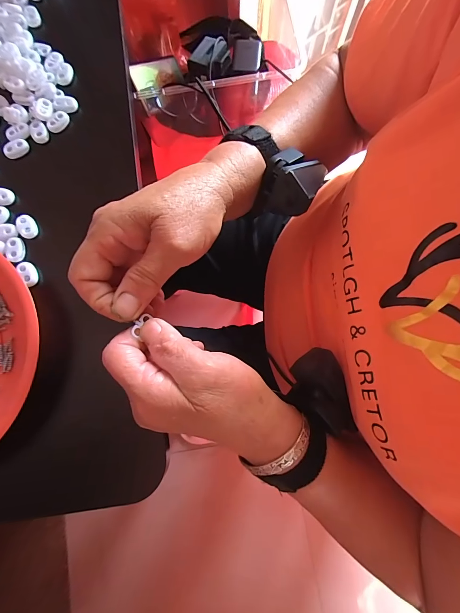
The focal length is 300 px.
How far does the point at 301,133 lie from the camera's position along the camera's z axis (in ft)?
0.83

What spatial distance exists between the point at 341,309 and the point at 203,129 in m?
0.54

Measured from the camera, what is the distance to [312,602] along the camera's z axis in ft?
3.00

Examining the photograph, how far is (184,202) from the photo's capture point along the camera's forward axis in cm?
19.2

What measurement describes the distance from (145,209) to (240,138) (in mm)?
103

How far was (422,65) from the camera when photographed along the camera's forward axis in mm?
184

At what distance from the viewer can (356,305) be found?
201 millimetres

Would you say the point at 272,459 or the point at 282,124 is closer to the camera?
the point at 272,459

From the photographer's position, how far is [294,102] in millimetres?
263

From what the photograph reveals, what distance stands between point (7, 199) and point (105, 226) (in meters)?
0.16

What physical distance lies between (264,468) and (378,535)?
11.6cm

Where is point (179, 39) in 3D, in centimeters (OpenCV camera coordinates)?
(-10.6, -55.6, 63.3)

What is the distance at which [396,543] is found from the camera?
0.743ft

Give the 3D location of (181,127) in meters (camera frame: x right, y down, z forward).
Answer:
(-0.093, -0.346, 0.587)

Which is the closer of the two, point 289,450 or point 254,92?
point 289,450

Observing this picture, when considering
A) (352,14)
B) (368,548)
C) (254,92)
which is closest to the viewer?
(368,548)

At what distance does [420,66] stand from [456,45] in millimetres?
34

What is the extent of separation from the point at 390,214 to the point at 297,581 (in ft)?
3.89

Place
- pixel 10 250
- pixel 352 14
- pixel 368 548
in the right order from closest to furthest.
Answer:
1. pixel 368 548
2. pixel 10 250
3. pixel 352 14

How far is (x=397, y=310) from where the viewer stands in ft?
0.57

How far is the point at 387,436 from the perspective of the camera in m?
0.18

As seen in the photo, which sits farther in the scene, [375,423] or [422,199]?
[375,423]

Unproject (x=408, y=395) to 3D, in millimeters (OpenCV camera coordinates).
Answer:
(100, 50, 171)
